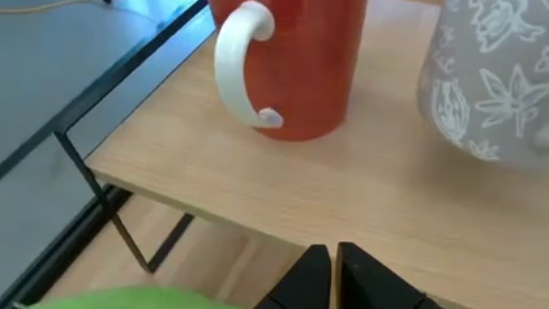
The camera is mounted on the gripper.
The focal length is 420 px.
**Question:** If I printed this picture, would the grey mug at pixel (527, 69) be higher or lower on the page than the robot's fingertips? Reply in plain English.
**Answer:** The grey mug at pixel (527, 69) is higher in the picture.

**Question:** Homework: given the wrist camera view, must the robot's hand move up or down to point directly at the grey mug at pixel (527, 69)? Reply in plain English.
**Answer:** In the picture, up.

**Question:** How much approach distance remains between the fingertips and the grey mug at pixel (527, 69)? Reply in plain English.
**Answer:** Approximately 7.5 centimetres.

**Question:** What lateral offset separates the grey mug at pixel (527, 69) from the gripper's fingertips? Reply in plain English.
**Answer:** That's 8.1 centimetres to the right.

